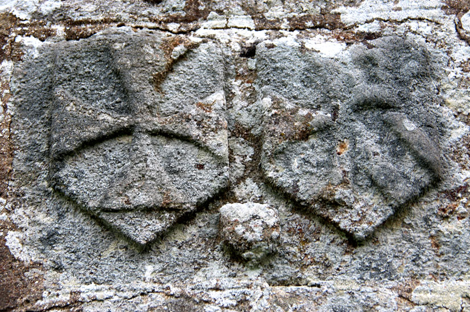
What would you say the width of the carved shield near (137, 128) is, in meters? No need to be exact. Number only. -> 0.25
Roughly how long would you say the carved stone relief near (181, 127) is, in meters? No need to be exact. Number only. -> 0.59
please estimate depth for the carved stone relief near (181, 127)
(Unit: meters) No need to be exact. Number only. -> 0.96
